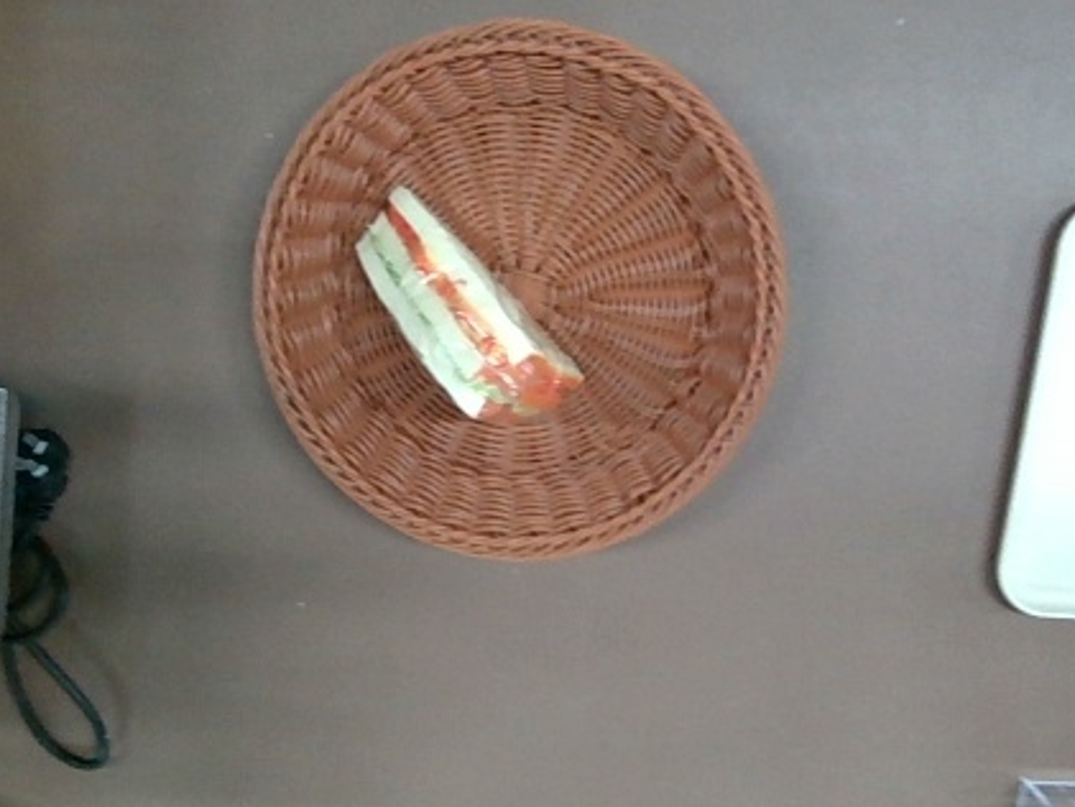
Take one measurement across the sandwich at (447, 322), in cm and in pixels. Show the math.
Actual size ≈ 5.6 cm
Edge pixels: (415, 352), (494, 280)
Size in pixels = √((494 − 415)² + (352 − 280)²) = 107 px
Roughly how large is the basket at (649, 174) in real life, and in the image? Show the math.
Actual size ≈ 29.7 cm
Edge pixels: (518, 21), (518, 558)
Size in pixels = 558 − 21 = 537 px
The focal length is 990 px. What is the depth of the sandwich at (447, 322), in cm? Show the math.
Depth = focal length × actual size ÷ size in pixels = 990 × 5.6 ÷ 107 = 51.8 cm
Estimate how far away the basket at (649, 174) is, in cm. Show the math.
Depth = focal length × actual size ÷ size in pixels = 990 × 29.7 ÷ 537 = 54.8 cm
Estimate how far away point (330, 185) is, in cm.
55.8
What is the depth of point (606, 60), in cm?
52.6
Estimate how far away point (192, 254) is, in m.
0.595
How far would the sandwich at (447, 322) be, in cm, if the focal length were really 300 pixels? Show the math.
Depth = focal length × actual size ÷ size in pixels = 300 × 5.6 ÷ 107 = 15.7 cm
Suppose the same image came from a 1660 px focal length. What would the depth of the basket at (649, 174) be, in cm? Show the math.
Depth = focal length × actual size ÷ size in pixels = 1660 × 29.7 ÷ 537 = 91.8 cm
